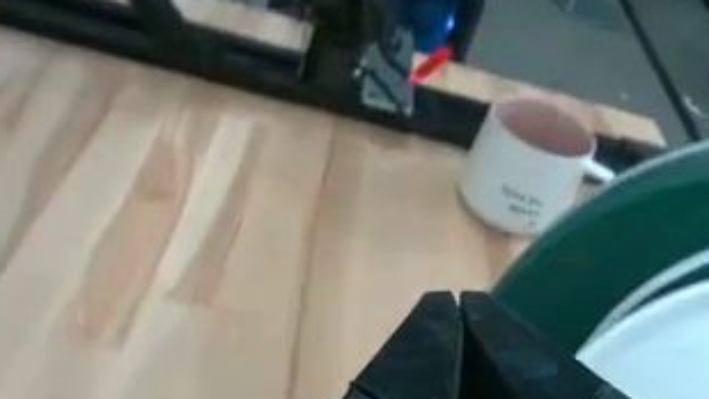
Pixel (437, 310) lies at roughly 97mm from the camera.
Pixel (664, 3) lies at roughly 4210mm from the camera.
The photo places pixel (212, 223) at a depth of 562mm.
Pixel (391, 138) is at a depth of 724mm.
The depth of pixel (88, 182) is 563mm.
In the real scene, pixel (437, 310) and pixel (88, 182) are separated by 509mm, point to point.
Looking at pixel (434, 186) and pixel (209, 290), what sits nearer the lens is pixel (209, 290).
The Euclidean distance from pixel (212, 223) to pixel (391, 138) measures 228mm.
